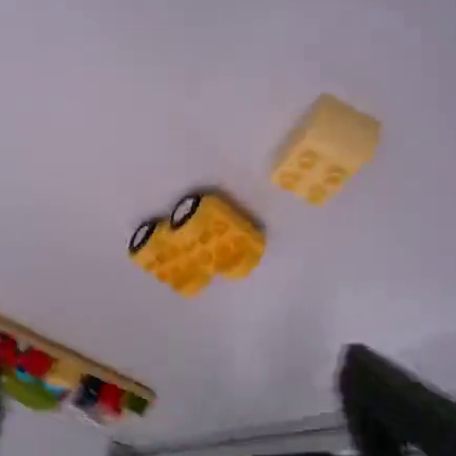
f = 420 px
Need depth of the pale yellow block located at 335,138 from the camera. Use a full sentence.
From the lens, the pale yellow block located at 335,138 is about 18.9 centimetres away.
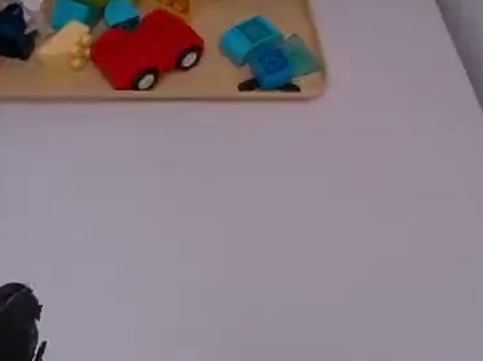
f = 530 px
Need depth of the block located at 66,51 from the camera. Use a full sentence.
From the lens, the block located at 66,51 is about 45.4 centimetres away.
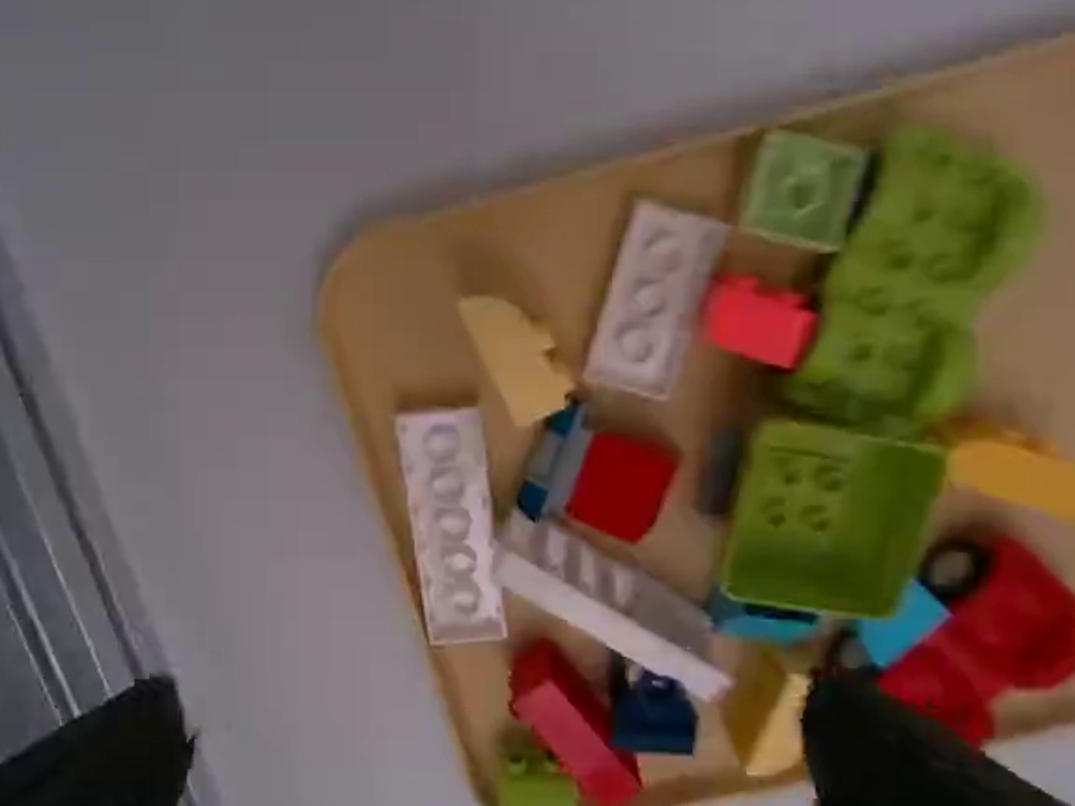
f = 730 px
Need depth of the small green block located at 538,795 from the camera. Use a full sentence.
From the lens, the small green block located at 538,795 is about 30.4 centimetres away.
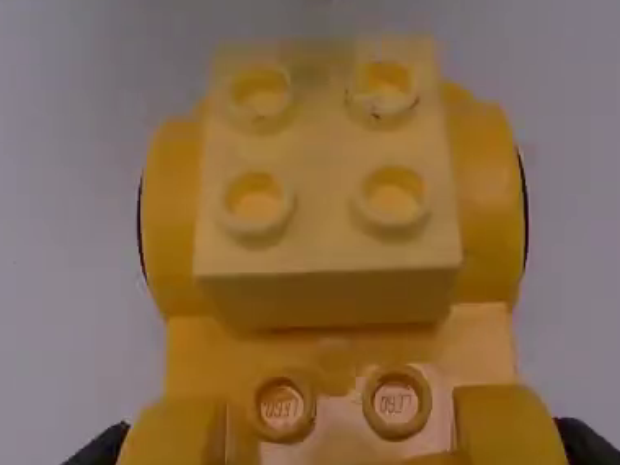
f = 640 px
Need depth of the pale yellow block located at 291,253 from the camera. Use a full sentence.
From the lens, the pale yellow block located at 291,253 is about 7.5 centimetres away.
